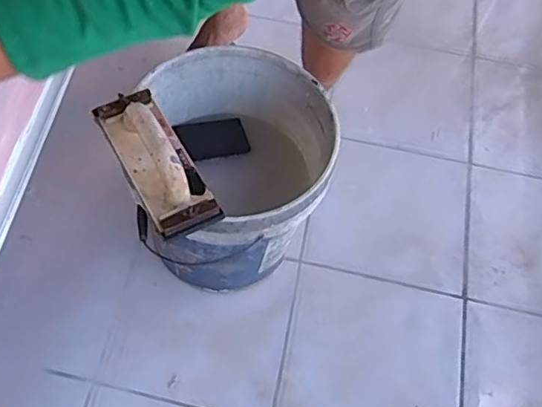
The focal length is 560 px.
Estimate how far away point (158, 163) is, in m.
0.686
